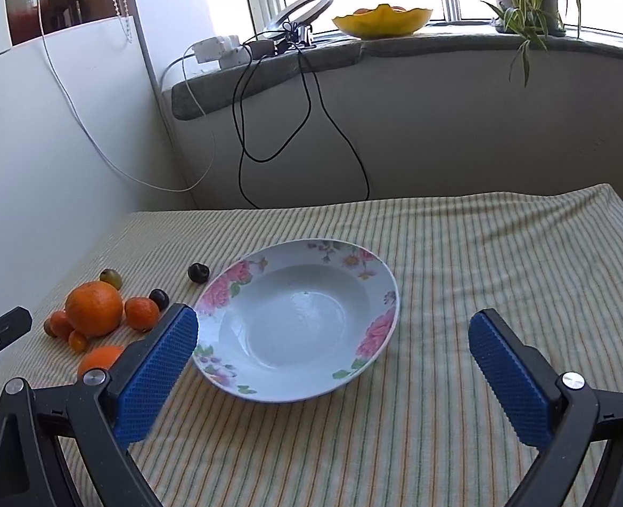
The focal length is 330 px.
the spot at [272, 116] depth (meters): 0.57
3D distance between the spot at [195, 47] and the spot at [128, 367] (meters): 0.73
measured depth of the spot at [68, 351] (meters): 0.31
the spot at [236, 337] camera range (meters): 0.28
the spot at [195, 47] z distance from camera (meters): 0.59
